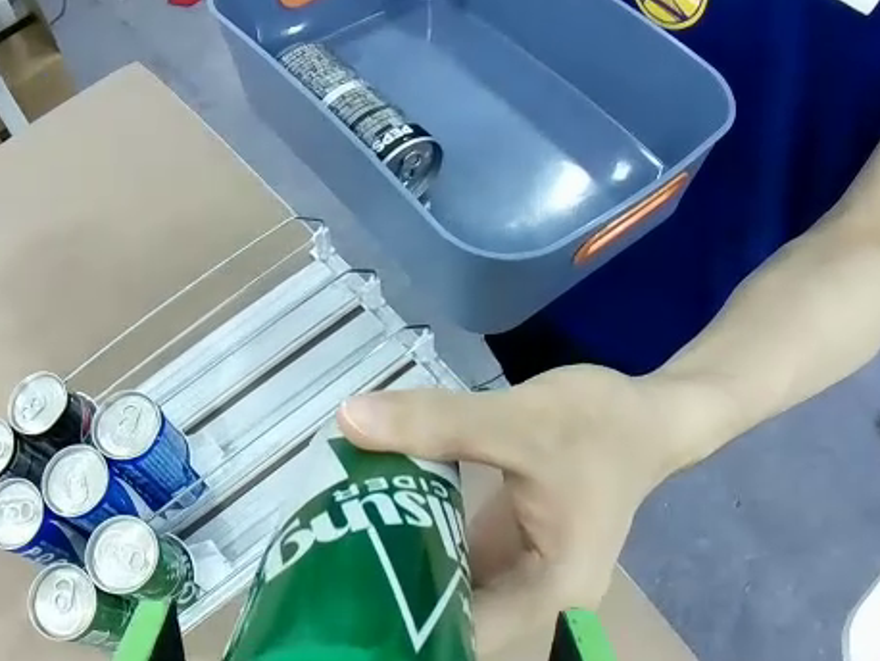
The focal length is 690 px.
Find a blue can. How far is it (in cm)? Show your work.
Pixel: (145, 448)
Opposite edges: (121, 475), (175, 428)
Size in the image = √((175 - 121)² + (475 - 428)²) = 72 px
True size ≈ 5.1 cm
Distance from the camera = focal length × true size / size in the image = 690 × 5.1 / 72 = 48.9 cm
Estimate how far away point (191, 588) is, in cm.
50.2
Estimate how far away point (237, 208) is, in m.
0.699
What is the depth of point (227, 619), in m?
0.546
